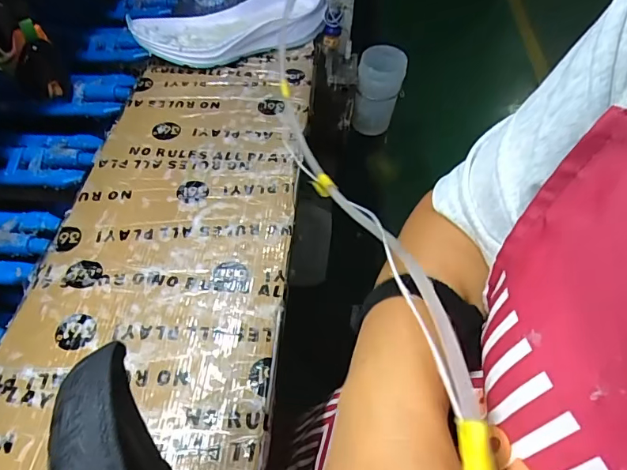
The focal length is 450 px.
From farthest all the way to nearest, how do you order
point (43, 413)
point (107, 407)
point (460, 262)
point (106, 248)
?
point (106, 248)
point (43, 413)
point (460, 262)
point (107, 407)

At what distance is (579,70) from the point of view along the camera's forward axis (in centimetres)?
22.9

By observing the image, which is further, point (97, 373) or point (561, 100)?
point (561, 100)

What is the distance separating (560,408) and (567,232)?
0.074 metres

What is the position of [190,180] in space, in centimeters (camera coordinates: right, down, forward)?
(-13.6, -6.0, 48.3)

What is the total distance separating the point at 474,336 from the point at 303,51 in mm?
518

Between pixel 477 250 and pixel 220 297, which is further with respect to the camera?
pixel 220 297

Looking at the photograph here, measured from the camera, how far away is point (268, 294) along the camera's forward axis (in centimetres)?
39.7

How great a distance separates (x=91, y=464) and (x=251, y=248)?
28.8cm

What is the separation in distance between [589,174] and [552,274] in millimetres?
45

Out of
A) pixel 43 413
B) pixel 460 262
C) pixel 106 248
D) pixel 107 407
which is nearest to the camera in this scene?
pixel 107 407

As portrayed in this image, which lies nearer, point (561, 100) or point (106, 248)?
point (561, 100)

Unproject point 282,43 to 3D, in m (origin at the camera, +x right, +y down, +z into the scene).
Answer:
(-0.047, -0.273, 0.650)

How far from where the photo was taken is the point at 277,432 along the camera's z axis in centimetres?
57.1

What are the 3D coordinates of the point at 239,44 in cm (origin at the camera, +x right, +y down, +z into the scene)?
(-10.6, -26.5, 62.9)

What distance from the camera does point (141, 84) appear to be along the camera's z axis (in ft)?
1.943

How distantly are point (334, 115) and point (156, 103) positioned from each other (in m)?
0.317

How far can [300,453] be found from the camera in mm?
473

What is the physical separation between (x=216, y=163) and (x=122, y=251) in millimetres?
148

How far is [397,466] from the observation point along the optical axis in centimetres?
18.3

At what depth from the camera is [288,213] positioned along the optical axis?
1.500 feet

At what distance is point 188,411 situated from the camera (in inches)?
12.89

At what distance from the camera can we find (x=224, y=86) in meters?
0.599
